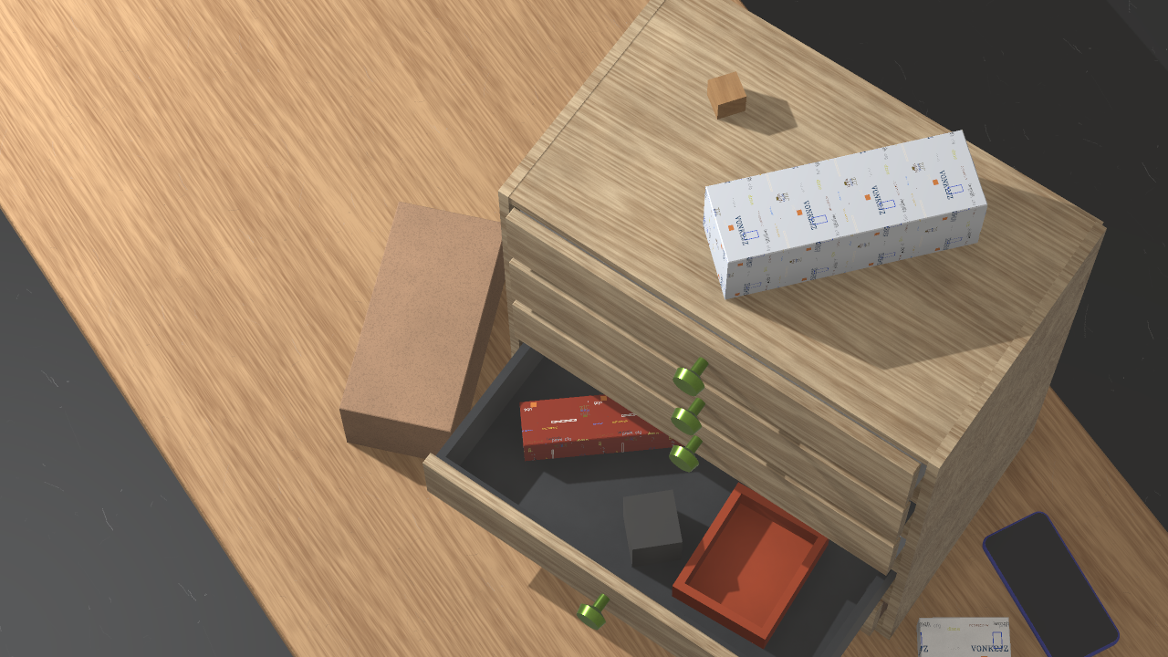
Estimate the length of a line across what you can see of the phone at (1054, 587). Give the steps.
Real size ≈ 7.0 cm
Opposite edges: (1019, 609), (1081, 572)
Size in pixels = √((1081 - 1019)² + (609 - 572)²) = 72 px
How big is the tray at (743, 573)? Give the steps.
Real size ≈ 12.1 cm
Opposite edges: (715, 621), (783, 510)
Size in pixels = √((783 - 715)² + (621 - 510)²) = 130 px
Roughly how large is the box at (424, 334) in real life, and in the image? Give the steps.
Real size ≈ 23.8 cm
Opposite edges: (393, 452), (457, 213)
Size in pixels = √((457 - 393)² + (452 - 213)²) = 247 px
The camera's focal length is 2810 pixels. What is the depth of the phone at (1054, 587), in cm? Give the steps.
Depth = focal length · real size / size in pixels = 2810 · 7.0 / 72 = 273.2 cm
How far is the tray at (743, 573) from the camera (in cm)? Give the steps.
Depth = focal length · real size / size in pixels = 2810 · 12.1 / 130 = 261.5 cm
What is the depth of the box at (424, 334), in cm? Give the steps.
Depth = focal length · real size / size in pixels = 2810 · 23.8 / 247 = 270.8 cm
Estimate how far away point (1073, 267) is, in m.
2.296
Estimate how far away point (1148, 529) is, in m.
2.671
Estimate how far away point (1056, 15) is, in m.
3.897
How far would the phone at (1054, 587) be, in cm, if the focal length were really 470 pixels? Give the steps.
Depth = focal length · real size / size in pixels = 470 · 7.0 / 72 = 45.7 cm
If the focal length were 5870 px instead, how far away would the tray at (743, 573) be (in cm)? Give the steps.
Depth = focal length · real size / size in pixels = 5870 · 12.1 / 130 = 546.4 cm
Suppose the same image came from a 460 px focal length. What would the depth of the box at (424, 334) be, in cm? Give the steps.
Depth = focal length · real size / size in pixels = 460 · 23.8 / 247 = 44.3 cm
